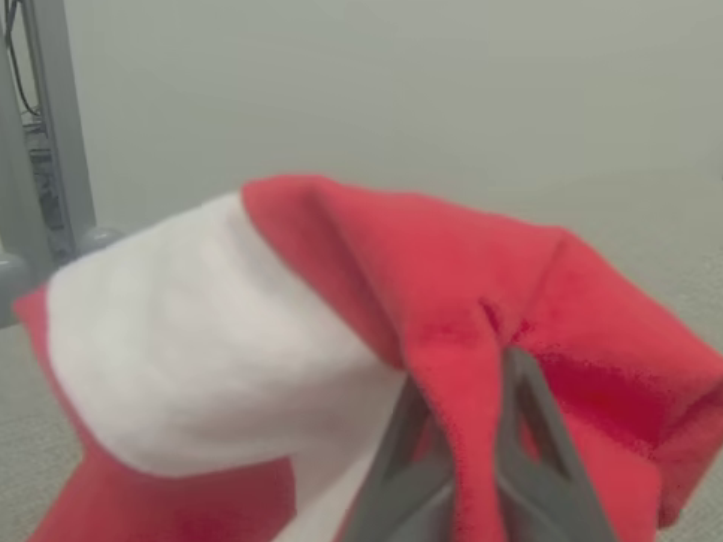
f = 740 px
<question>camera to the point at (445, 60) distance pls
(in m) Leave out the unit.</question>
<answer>0.708</answer>
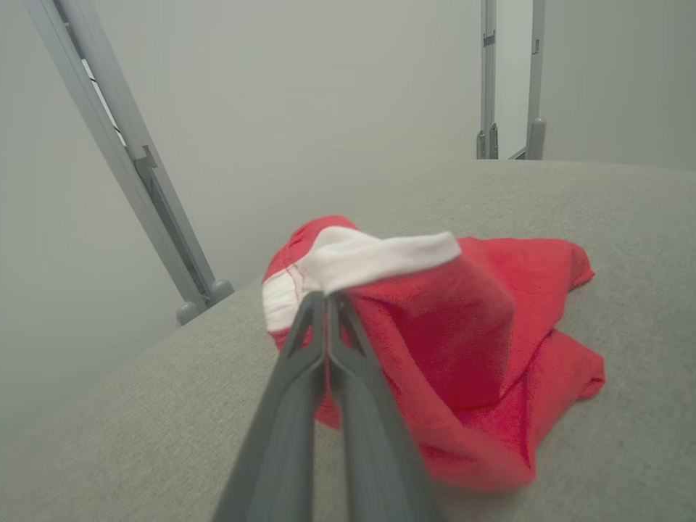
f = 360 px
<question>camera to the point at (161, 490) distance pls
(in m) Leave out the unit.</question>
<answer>0.200</answer>
